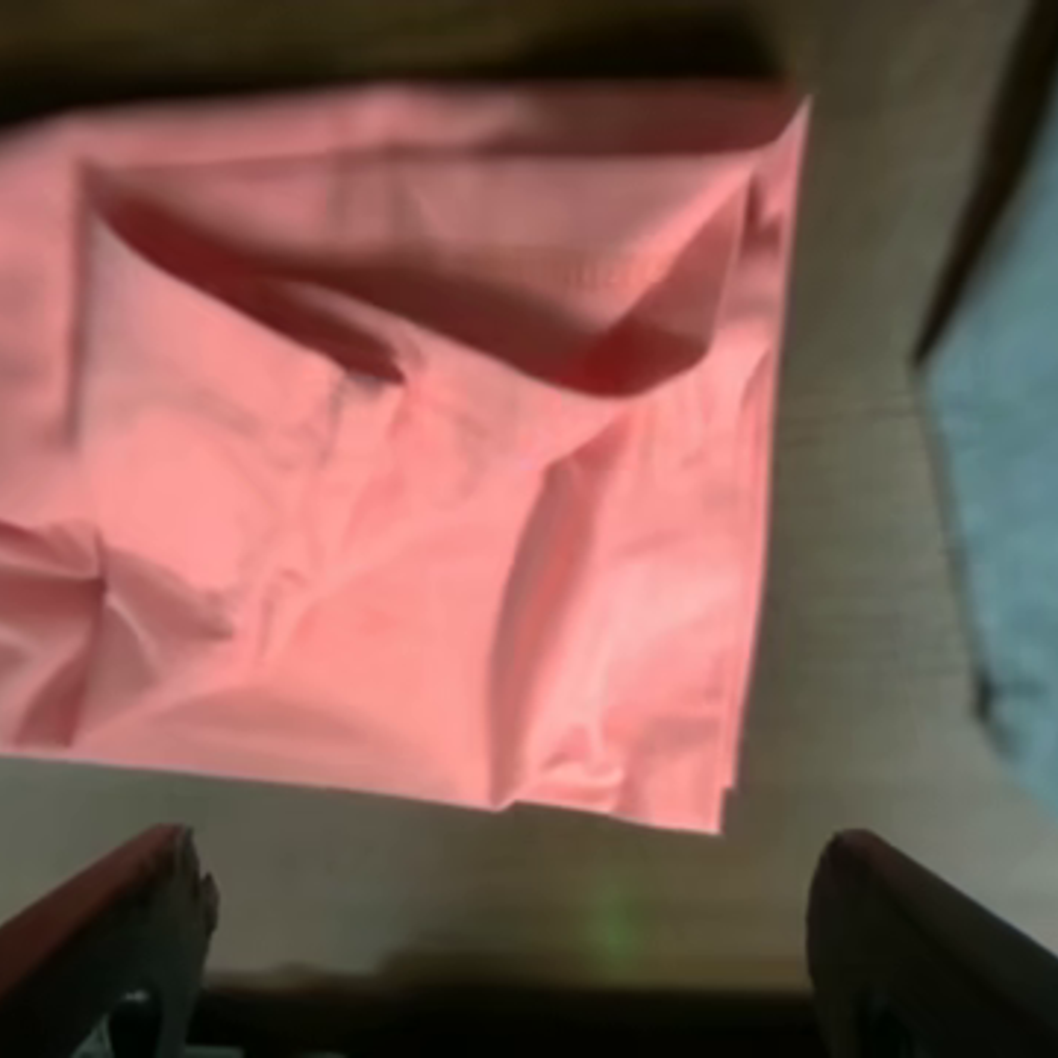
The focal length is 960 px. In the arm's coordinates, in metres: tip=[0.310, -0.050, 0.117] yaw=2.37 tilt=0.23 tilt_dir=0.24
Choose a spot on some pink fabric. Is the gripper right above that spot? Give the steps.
Pink fabric: pixel (177, 439)
Spot straight below the gripper: (569, 444)
Gap right in the picture ~ -0.074 m
Gap up in the picture ~ -0.008 m
Picture right, in the arm's axes = (cos(yaw), sin(yaw)) = (cos(2.37), sin(2.37)) = (-0.717, 0.697)
Picture up, in the arm's axes = (-sin(yaw), cos(yaw)) = (-0.697, -0.717)
Move = gap right * picture right + gap up * picture up = -0.074 * (-0.717, 0.697) + (-0.008) * (-0.697, -0.717) = (0.059, -0.046) m
New position = tip + move = (0.310, -0.050) + (0.059, -0.046) = (0.369, -0.096) m
Length of the move = sqrt(0.059**2 + (-0.046)**2) = 0.075 m
Lined up (within 0.02 m)? 0.075 >= 0.02, so no
